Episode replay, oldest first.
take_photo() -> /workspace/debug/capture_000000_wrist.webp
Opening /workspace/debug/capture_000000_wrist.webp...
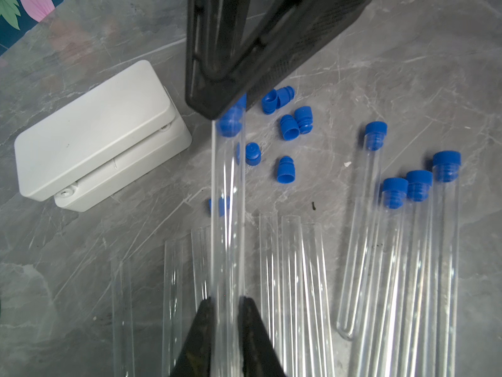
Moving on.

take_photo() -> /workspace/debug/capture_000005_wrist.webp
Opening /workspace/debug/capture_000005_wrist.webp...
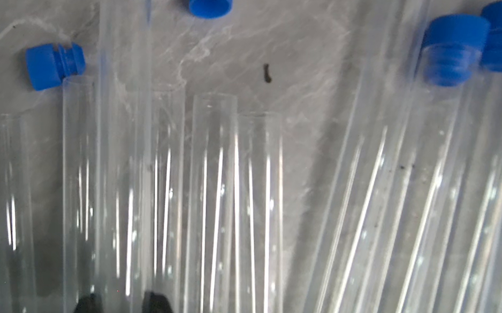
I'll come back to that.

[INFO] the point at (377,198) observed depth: 15 cm
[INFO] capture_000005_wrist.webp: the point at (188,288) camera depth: 13 cm
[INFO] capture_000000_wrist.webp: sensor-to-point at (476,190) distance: 18 cm
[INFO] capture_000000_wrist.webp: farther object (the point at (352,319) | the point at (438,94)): The point at (438,94)
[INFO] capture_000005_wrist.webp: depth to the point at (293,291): 14 cm
